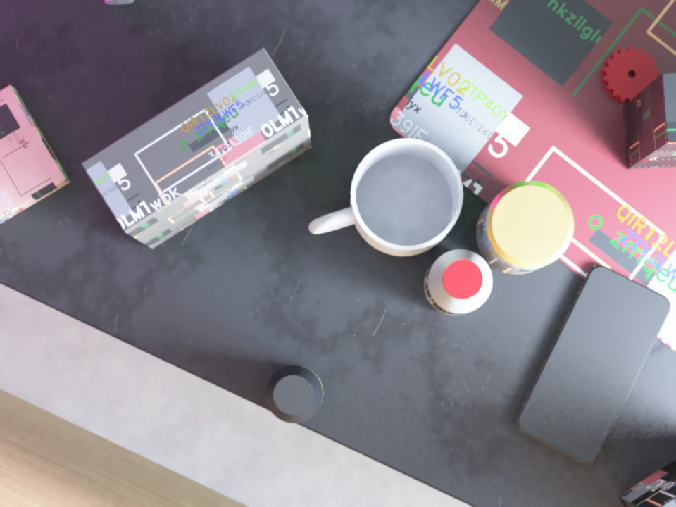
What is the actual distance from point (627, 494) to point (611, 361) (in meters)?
0.11

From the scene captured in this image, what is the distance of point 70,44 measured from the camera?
1638 mm

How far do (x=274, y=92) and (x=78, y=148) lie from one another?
0.27m

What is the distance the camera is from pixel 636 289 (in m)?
1.62

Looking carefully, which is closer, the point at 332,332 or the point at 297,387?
the point at 297,387

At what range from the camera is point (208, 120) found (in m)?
1.42

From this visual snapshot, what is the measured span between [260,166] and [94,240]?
0.17 m

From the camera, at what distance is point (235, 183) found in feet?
5.08

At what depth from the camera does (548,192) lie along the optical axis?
4.947 feet

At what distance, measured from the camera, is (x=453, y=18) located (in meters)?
1.64

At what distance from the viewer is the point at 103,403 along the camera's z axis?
231.7 cm

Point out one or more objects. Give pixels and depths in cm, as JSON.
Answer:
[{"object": "box", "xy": [201, 151], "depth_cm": 141.8}]

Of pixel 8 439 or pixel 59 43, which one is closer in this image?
pixel 59 43

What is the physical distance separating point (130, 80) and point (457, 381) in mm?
362

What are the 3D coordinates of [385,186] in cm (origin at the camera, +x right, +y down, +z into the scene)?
(3.9, -5.4, 162.6)

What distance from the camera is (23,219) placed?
1.63m

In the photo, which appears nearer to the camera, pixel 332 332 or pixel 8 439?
pixel 332 332

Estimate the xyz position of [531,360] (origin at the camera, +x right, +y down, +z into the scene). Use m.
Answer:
(0.157, 0.087, 1.625)
